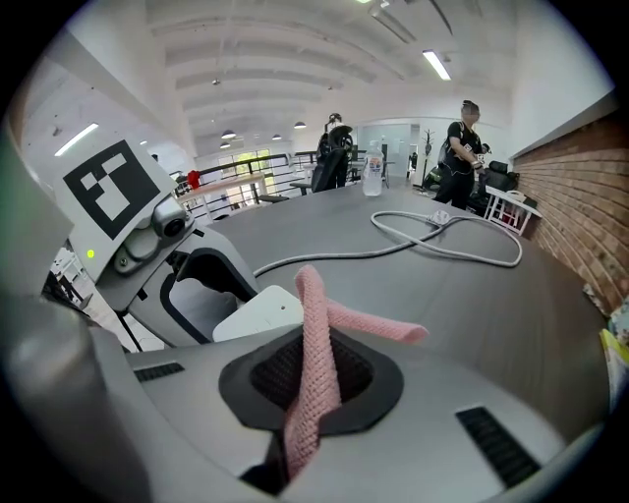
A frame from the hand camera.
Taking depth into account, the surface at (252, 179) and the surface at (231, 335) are 187.6 centimeters apart.
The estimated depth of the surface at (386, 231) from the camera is 29.7 centimeters.
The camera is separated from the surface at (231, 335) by 10.8 centimeters.
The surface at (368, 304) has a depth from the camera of 16.0 centimeters.
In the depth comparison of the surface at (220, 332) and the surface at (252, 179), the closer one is the surface at (220, 332).
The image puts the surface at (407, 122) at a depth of 330.4 centimeters.
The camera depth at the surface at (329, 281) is 19.5 centimeters.
